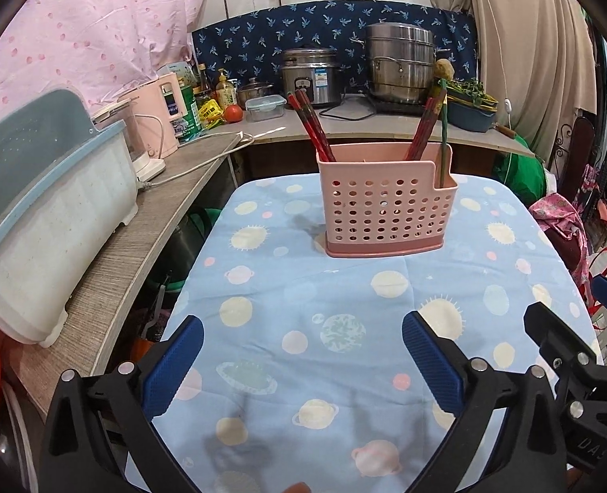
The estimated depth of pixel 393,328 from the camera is 259 millimeters.
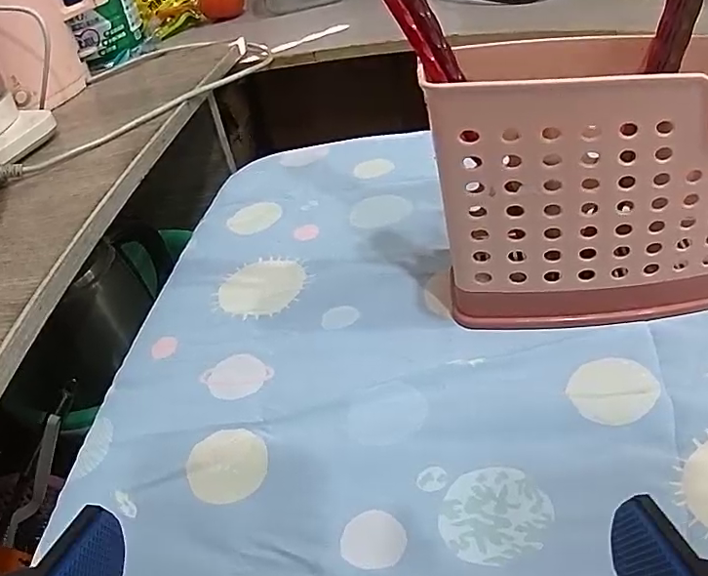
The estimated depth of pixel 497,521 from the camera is 245 millimeters.
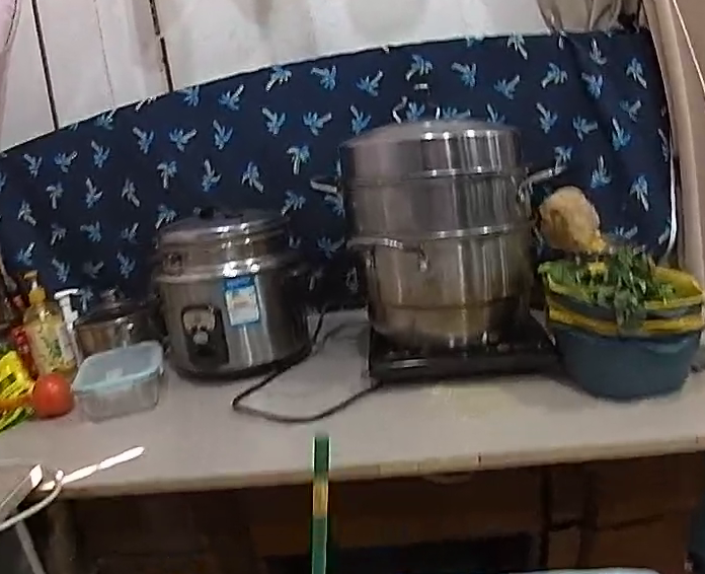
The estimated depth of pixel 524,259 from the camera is 913 millimeters.
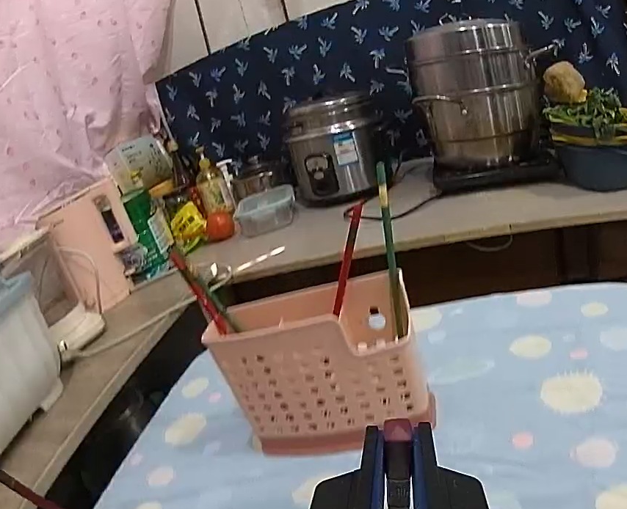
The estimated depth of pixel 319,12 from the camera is 1188 millimeters.
